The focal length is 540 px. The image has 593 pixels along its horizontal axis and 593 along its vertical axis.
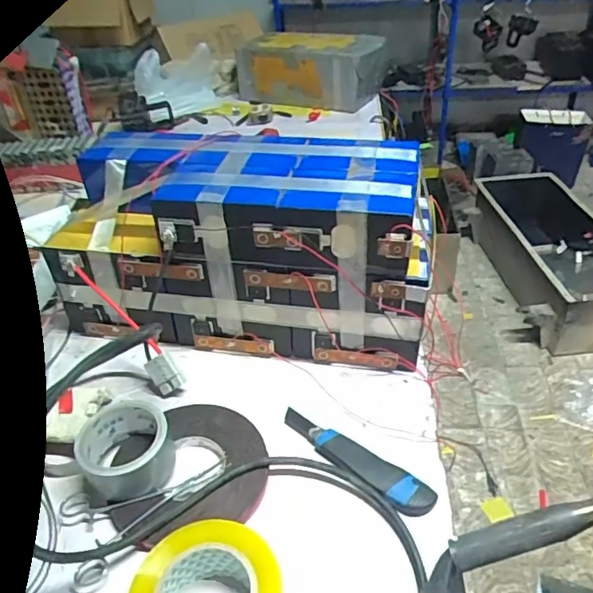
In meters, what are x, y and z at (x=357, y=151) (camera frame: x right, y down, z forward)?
(0.077, -0.184, 0.680)

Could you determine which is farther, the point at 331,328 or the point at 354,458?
the point at 331,328

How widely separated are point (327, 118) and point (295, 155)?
858 mm

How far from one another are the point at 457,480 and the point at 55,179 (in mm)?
1204

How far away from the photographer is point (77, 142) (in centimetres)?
115.9

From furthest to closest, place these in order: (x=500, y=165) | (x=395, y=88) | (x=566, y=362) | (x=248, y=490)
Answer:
1. (x=395, y=88)
2. (x=500, y=165)
3. (x=566, y=362)
4. (x=248, y=490)

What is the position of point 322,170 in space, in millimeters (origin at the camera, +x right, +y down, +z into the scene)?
(32, -155, 658)

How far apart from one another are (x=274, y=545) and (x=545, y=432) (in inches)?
47.08

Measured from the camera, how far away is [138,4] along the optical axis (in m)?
1.82

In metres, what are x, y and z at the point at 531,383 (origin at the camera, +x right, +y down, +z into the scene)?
(0.707, 0.263, 1.613)

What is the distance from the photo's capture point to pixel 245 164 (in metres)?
0.67

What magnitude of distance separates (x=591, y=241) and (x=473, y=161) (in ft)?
2.83

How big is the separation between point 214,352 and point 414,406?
0.28 meters

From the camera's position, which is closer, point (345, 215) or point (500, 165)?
point (345, 215)

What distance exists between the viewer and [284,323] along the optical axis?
27.24 inches

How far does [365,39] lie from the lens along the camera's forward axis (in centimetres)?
149.3

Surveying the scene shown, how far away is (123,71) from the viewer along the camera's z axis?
5.851 feet

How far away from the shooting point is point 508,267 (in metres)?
2.02

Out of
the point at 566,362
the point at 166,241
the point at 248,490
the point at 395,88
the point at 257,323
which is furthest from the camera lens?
the point at 395,88

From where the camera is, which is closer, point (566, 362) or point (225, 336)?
point (225, 336)

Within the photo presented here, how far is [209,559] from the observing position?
0.48 m

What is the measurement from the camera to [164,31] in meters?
1.84

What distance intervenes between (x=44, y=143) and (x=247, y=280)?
29.93 inches
